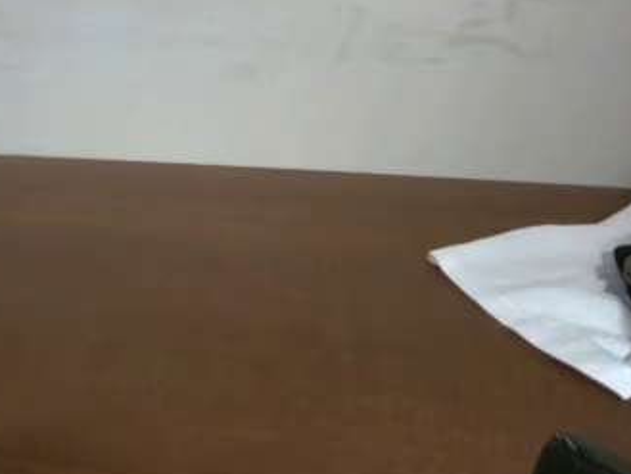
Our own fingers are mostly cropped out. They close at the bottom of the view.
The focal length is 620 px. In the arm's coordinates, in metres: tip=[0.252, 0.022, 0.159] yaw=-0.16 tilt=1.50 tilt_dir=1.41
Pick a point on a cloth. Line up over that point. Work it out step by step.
Cloth: pixel (537, 273)
Going straight down, the gripper lands: below the picture
Offset right in the picture ≈ 0.213 m
Offset up in the picture ≈ 0.322 m
Picture right, in the arm's axes = (cos(yaw), sin(yaw)) = (cos(-0.16), sin(-0.16)) = (0.987, -0.159)
Picture up, in the arm's axes = (-sin(yaw), cos(yaw)) = (0.159, 0.987)
Move = offset right * picture right + offset up * picture up = 0.213 * (0.987, -0.159) + 0.322 * (0.159, 0.987) = (0.261, 0.284) m
Goal = tip + move = (0.252, 0.022) + (0.261, 0.284) = (0.513, 0.306) m
Length of the move = sqrt(0.261^2 + 0.284^2) = 0.386 m
Already lined up (within 0.02 m)? 0.386 >= 0.02, so no
